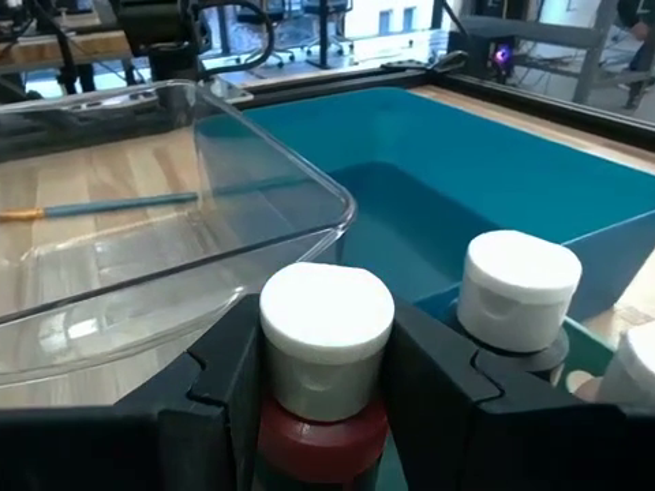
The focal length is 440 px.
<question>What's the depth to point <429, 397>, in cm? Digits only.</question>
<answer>8</answer>
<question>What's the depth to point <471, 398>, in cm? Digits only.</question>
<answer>6</answer>
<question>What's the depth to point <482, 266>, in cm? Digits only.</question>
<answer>12</answer>
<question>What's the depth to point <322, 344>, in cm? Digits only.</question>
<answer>8</answer>
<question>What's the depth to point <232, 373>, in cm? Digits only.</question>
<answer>7</answer>
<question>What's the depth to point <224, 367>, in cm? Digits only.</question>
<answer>7</answer>
